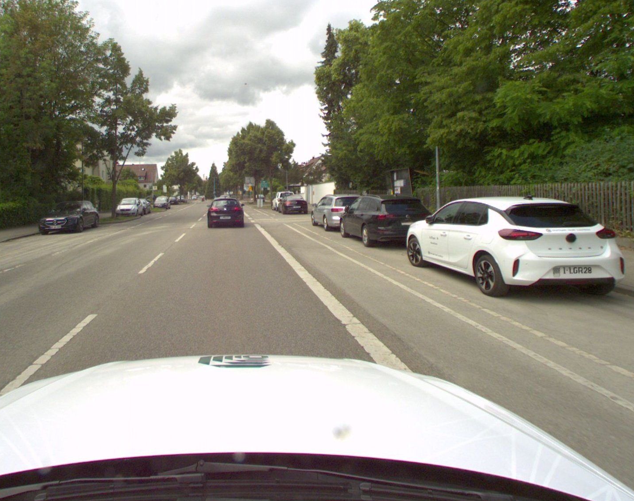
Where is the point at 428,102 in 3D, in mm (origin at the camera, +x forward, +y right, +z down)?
(16372, 3946, -5394)

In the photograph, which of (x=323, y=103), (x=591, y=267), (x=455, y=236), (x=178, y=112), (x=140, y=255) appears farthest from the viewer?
(x=323, y=103)

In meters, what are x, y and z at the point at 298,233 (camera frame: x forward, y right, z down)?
(16.76, -0.86, -0.67)

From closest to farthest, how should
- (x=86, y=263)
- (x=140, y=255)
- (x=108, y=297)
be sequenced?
(x=108, y=297)
(x=86, y=263)
(x=140, y=255)

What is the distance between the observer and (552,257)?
6.68 metres

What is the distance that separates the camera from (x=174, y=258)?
10.2m

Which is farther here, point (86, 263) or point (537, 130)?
point (537, 130)

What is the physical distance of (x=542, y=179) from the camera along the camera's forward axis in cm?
1352

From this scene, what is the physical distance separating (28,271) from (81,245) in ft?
16.1

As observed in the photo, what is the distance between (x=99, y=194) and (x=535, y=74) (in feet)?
114

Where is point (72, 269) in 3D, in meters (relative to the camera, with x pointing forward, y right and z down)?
(8.54, -5.31, 0.46)

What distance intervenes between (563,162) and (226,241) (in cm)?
985

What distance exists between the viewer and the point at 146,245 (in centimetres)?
1277

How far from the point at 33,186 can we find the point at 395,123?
2095 centimetres

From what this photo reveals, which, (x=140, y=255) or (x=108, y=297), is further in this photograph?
(x=140, y=255)

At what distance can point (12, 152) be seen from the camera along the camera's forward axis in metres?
20.4

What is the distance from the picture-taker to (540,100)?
47.2 ft

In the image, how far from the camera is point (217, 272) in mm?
8308

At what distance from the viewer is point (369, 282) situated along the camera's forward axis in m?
7.81

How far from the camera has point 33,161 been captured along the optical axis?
23.3 metres

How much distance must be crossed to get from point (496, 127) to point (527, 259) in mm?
9822

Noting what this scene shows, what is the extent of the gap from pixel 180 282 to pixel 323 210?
36.8ft

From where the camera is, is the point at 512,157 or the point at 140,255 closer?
the point at 140,255
